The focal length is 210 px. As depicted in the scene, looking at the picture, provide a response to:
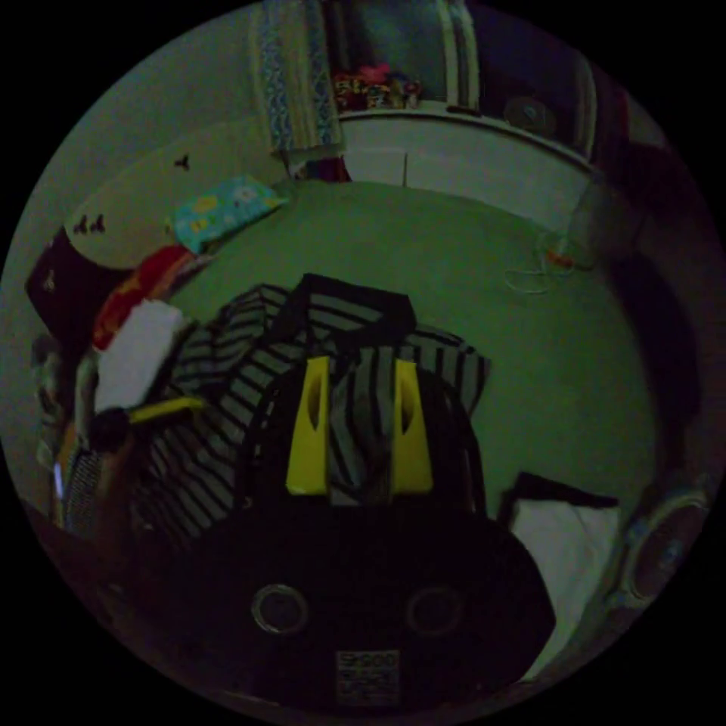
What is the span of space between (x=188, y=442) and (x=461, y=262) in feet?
2.57

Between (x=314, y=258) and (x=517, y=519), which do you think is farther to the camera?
(x=314, y=258)

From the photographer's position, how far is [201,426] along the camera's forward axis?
327 mm

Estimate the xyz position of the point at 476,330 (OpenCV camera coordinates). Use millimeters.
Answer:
(227, -76, 400)

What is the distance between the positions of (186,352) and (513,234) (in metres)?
1.14

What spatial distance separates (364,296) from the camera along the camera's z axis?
401 millimetres

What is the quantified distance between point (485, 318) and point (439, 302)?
0.11 meters

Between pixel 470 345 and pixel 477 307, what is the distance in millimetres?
147

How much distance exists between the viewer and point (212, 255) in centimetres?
69.2

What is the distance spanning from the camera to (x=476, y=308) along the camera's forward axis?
1.415ft

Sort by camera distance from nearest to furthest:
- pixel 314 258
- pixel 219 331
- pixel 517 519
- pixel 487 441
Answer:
pixel 517 519 → pixel 487 441 → pixel 219 331 → pixel 314 258

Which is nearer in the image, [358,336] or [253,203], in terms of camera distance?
[358,336]

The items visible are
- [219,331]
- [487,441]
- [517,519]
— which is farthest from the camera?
[219,331]

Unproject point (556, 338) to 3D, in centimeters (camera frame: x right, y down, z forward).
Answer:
(45.0, -7.0, 38.0)

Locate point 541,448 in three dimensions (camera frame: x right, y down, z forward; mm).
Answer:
(298, 135, 271)

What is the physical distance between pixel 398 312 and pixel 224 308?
1.323ft

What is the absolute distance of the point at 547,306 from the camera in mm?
431

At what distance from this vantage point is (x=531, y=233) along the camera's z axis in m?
0.66

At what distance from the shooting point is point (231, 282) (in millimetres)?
559

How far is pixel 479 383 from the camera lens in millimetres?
301

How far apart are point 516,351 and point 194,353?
665 millimetres

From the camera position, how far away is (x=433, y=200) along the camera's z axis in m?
0.80
